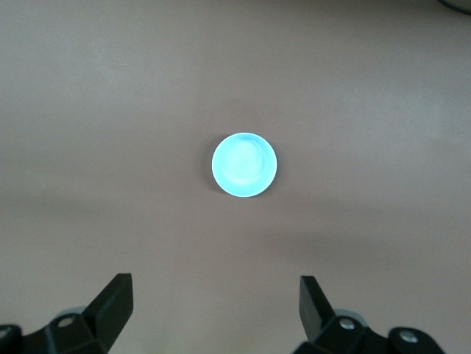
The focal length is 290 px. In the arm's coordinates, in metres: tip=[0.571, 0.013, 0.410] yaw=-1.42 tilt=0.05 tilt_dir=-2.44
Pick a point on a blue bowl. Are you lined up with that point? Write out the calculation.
Blue bowl: at (244, 158)
Where the gripper would land: (224, 176)
Offset right in the image ~ 0.040 m
Offset up in the image ~ 0.033 m
Image right, in the arm's axes = (cos(yaw), sin(yaw)) = (cos(-1.42), sin(-1.42)) = (0.150, -0.989)
Image up, in the arm's axes = (-sin(yaw), cos(yaw)) = (0.989, 0.150)
Move = offset right * image right + offset up * image up = 0.040 * (0.150, -0.989) + 0.033 * (0.989, 0.150) = (0.039, -0.035) m
Target = tip + move = (0.571, 0.013) + (0.039, -0.035) = (0.610, -0.022) m
Distance to move = sqrt(0.039**2 + (-0.035)**2) = 0.052 m
Lined up (within 0.02 m)? 0.052 >= 0.02, so no
